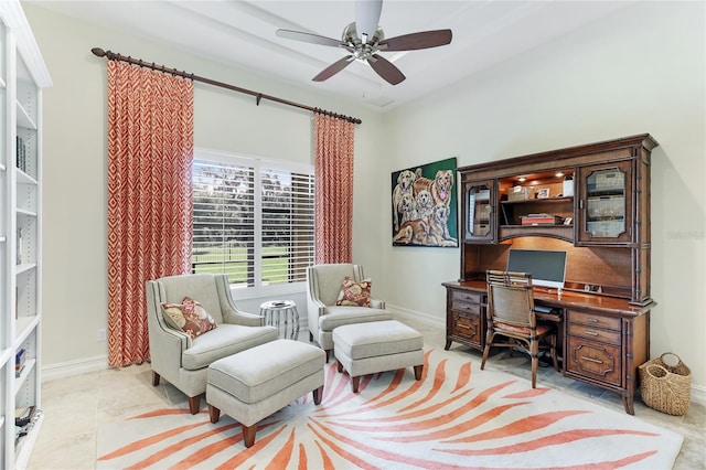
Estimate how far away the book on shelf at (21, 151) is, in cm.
221.5
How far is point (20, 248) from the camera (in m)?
2.32
